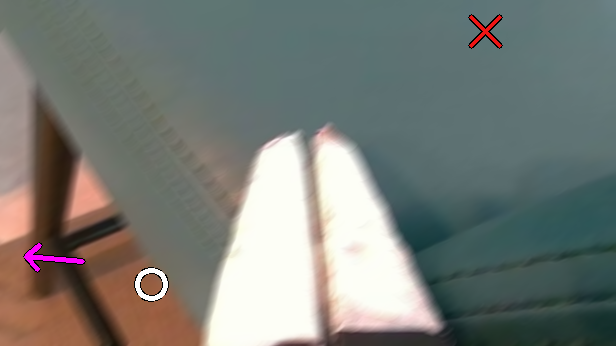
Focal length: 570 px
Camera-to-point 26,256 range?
About 72.1 cm.
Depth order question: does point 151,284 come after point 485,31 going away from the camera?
Yep.
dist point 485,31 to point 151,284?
About 63.6 cm.
